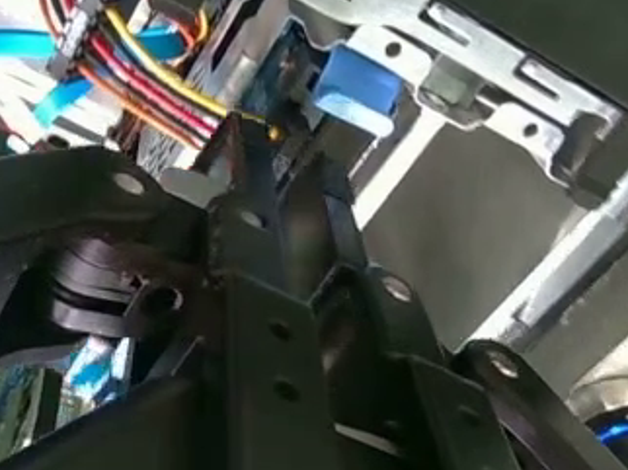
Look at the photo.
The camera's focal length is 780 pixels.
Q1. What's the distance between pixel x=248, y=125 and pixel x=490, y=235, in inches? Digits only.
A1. 4

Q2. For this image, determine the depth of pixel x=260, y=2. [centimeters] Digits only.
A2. 19

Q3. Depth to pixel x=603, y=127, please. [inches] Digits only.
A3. 6

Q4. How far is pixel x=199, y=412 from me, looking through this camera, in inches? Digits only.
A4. 3

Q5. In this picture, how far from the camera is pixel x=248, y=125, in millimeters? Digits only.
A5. 149

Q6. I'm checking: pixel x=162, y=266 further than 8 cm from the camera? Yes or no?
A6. yes

